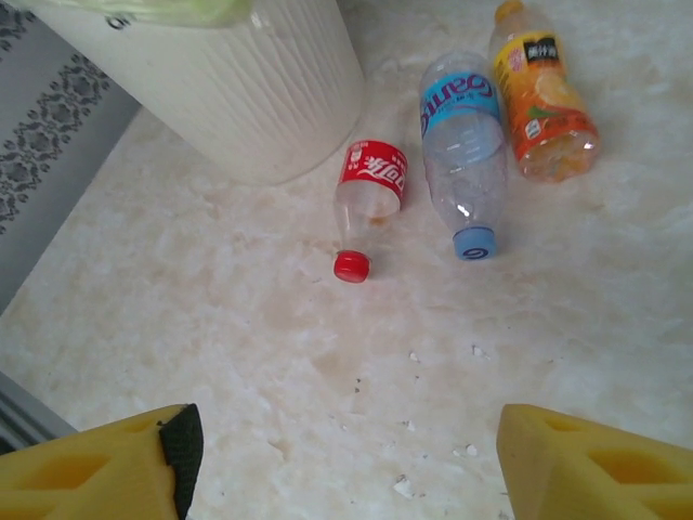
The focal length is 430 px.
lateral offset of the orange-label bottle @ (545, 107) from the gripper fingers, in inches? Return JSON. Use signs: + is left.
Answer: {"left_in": -6.2}
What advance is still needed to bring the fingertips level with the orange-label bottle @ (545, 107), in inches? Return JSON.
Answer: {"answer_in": 11.2}
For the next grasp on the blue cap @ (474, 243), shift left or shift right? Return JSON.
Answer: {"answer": "right"}
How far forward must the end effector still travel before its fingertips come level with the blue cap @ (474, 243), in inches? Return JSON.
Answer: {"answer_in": 9.1}
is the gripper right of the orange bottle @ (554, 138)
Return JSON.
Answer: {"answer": false}
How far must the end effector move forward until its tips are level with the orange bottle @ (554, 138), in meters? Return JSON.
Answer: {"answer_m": 0.261}
